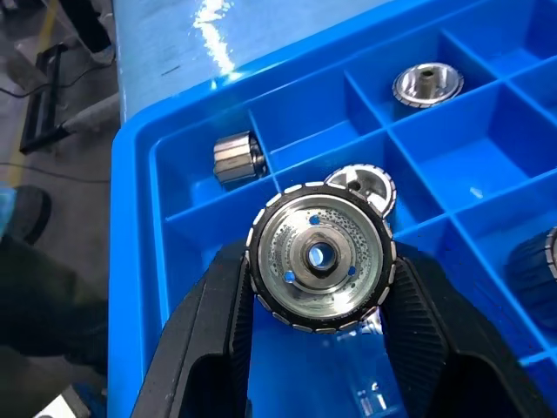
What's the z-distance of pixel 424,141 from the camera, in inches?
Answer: 6.5in
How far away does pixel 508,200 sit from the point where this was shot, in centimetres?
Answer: 12.9cm
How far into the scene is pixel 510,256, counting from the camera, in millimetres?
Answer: 143mm
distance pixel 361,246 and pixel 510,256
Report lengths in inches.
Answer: 3.9in
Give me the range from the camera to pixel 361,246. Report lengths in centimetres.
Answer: 8.3cm
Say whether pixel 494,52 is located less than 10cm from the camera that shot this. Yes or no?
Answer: no
